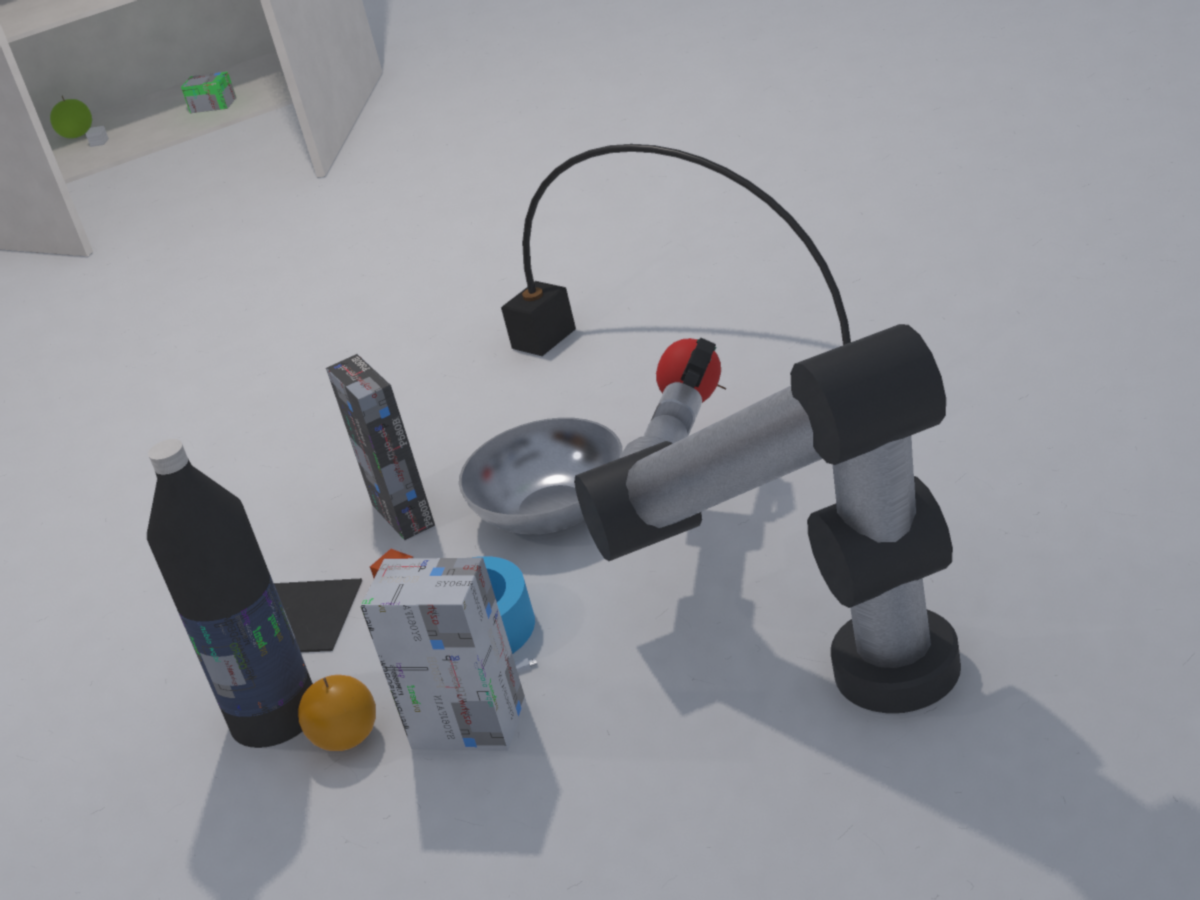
the bowl near (535, 473) distance to camera: 6.2 feet
the box near (381, 445) rearward offset from the surface at (834, 354): 1.5 feet
the bottle near (226, 600) depth (from camera): 5.0 feet
the surface at (1186, 577) camera distance: 5.1 feet
the surface at (606, 553) or the surface at (510, 49) in front: the surface at (606, 553)
the bowl near (535, 473) to the surface at (606, 553) dist: 1.1 feet
